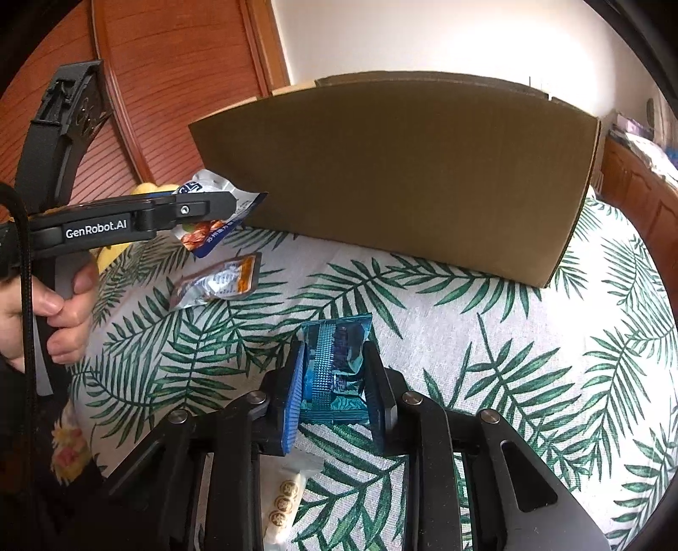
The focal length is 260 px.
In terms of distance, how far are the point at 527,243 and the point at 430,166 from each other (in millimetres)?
75

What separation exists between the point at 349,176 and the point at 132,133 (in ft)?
2.760

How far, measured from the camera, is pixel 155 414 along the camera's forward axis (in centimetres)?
12.4

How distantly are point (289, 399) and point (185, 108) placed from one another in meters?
1.021

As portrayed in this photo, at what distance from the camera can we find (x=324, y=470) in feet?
0.318

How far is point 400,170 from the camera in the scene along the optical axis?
0.135 meters

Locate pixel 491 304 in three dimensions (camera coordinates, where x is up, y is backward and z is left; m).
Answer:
(-0.014, -0.142, -0.100)

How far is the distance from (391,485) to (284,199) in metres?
0.202

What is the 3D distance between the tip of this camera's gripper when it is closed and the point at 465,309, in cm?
8.4

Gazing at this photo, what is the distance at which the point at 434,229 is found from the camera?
0.155 metres

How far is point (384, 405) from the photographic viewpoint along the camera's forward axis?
7.0 cm

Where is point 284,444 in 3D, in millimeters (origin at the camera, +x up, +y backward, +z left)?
(-47, -63, 14)

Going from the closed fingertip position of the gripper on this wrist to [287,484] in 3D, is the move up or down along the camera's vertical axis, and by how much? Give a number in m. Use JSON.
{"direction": "down", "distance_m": 0.048}

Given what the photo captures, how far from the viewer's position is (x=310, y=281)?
184 mm

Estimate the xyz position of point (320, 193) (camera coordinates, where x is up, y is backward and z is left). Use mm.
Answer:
(62, -178, 8)

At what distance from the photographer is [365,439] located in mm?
105

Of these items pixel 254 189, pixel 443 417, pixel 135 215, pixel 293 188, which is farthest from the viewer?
pixel 254 189

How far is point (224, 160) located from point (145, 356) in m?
0.175

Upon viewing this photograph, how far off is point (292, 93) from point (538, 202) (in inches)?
5.96

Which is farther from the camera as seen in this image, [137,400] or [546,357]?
[137,400]

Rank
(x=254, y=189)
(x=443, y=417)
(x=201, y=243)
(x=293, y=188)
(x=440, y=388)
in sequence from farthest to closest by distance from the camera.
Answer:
(x=254, y=189), (x=293, y=188), (x=201, y=243), (x=440, y=388), (x=443, y=417)

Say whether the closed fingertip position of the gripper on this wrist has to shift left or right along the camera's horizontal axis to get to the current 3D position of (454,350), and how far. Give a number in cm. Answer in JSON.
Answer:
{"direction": "right", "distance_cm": 6.5}

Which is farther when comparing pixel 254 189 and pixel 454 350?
pixel 254 189

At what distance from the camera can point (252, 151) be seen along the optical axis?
17.4 centimetres

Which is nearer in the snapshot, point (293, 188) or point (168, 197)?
point (168, 197)

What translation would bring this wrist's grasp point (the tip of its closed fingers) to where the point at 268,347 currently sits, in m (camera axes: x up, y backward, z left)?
(-0.003, -0.022, 0.040)

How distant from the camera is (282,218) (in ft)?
0.717
